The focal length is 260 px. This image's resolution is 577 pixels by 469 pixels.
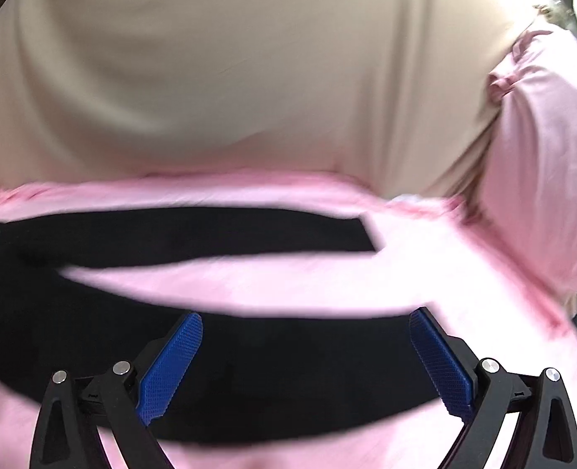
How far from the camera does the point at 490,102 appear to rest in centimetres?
35.8

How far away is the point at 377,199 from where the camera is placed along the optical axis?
1.679ft

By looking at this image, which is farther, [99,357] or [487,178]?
[487,178]

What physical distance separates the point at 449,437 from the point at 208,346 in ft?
0.757

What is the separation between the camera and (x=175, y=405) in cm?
15.5

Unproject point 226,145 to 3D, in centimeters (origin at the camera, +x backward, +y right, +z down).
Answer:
(-43.1, -11.1, -15.7)

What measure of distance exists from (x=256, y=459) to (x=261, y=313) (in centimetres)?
14.8

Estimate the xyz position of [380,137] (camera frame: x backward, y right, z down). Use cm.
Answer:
(-44.3, 17.1, -18.4)

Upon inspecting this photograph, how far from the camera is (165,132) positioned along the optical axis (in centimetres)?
39.1

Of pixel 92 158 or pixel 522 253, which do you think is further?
pixel 92 158

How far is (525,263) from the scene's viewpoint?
1.105 feet

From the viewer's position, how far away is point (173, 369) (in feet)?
0.269

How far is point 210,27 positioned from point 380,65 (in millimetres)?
285

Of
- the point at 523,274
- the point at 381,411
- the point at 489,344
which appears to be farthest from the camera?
the point at 523,274

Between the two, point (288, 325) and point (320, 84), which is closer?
point (288, 325)

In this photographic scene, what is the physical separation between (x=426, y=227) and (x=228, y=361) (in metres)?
0.429

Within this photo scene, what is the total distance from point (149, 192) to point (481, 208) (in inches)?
28.08

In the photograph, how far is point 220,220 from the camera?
396 mm

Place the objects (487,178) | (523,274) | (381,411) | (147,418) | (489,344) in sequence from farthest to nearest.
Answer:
(487,178), (523,274), (489,344), (381,411), (147,418)

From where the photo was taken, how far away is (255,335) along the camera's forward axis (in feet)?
0.740

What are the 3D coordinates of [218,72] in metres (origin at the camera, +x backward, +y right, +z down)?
(-0.331, -0.111, -0.247)

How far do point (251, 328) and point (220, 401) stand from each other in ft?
0.263

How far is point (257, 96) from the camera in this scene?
0.367m
